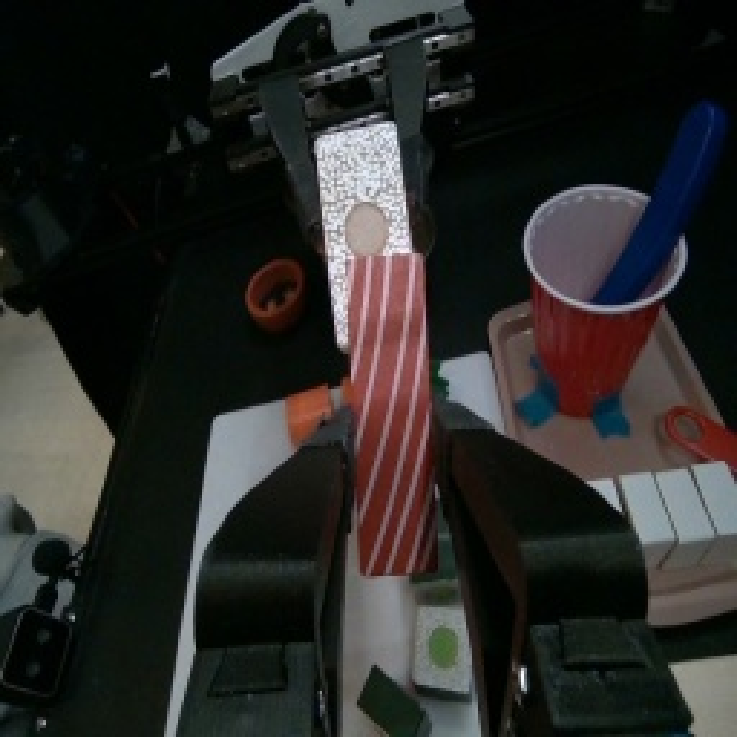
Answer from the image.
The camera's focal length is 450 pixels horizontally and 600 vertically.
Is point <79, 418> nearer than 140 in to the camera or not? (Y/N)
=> Y
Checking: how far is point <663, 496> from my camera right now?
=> Looks like 28 cm.
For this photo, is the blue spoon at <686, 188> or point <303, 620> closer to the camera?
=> Pretty sure it's point <303, 620>.
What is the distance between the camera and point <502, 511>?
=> Point <502, 511> sits about 8 cm away.
